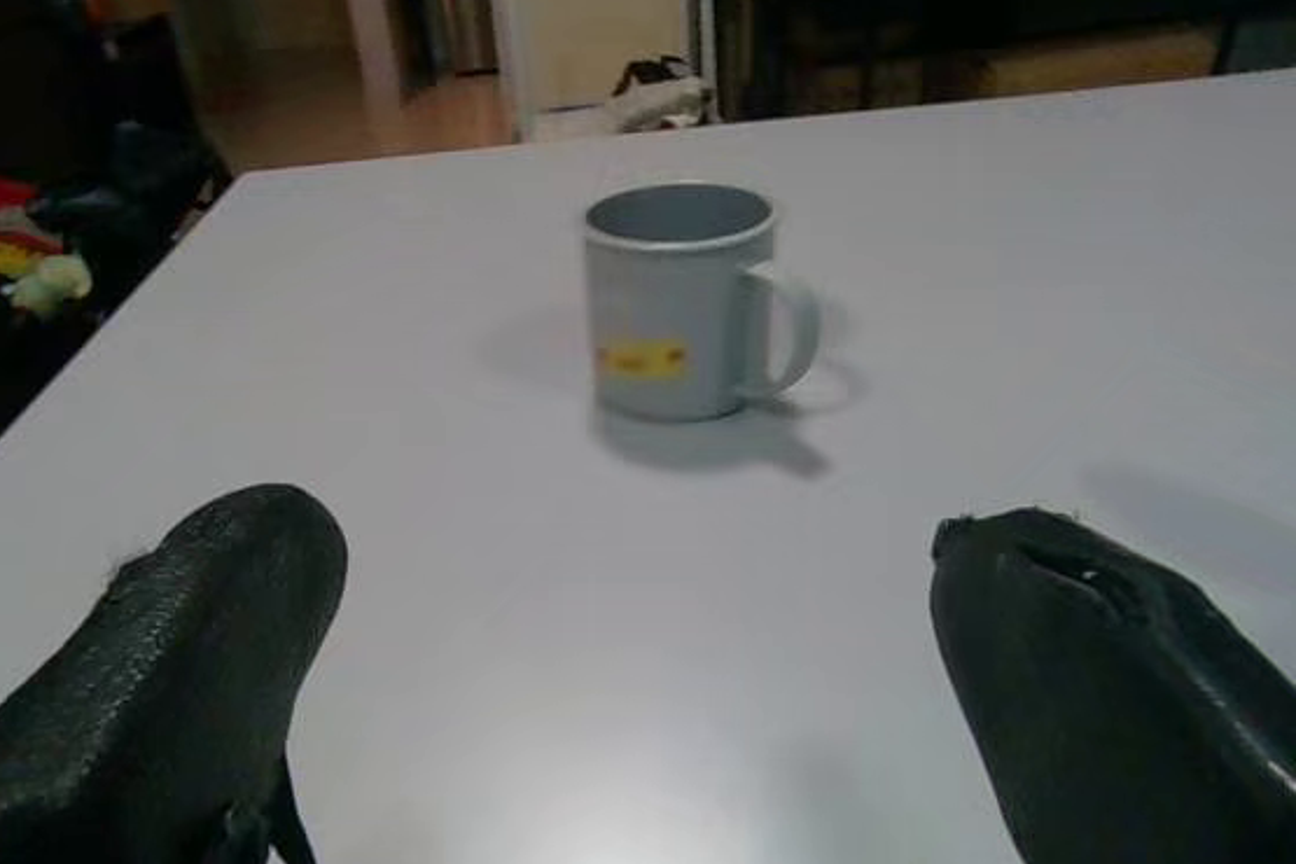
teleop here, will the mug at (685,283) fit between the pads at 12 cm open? yep
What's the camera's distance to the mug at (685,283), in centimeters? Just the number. 34.1
